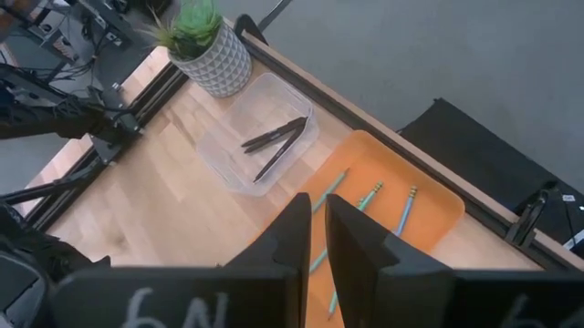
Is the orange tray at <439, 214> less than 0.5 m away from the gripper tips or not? yes
